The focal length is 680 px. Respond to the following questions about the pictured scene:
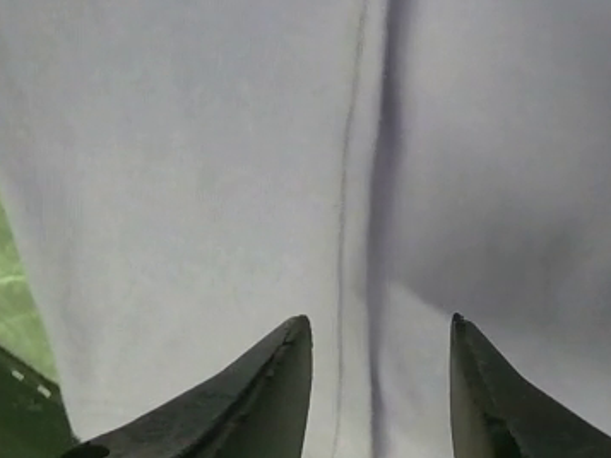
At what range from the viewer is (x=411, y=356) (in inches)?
7.80

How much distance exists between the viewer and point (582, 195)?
0.151 m

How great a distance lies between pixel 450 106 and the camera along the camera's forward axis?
0.151 meters

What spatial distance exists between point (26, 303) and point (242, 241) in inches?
3.61

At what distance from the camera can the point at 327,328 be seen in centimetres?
20.3

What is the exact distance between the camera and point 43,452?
289mm

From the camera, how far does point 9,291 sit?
9.46 inches

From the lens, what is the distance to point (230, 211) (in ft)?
0.620

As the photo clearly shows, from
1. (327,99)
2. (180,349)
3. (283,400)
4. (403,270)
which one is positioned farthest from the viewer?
(180,349)

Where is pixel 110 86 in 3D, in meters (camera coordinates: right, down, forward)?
(-0.048, -0.036, 0.179)

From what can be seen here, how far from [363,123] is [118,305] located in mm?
110

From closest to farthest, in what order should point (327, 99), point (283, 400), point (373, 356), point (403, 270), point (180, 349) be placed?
point (283, 400)
point (327, 99)
point (403, 270)
point (373, 356)
point (180, 349)

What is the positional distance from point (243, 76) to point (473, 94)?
0.055m

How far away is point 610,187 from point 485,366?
0.217 feet

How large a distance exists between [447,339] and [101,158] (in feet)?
0.356

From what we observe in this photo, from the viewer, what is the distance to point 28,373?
0.265 metres

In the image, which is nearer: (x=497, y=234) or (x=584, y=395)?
(x=497, y=234)

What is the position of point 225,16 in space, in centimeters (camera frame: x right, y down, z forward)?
(-1.8, -4.8, 15.7)

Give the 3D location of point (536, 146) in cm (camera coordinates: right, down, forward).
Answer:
(5.2, -1.9, 14.8)

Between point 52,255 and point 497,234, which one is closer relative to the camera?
point 497,234

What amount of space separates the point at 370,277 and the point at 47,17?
0.339 feet

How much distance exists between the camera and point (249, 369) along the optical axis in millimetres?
111

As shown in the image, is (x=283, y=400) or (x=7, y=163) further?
(x=7, y=163)
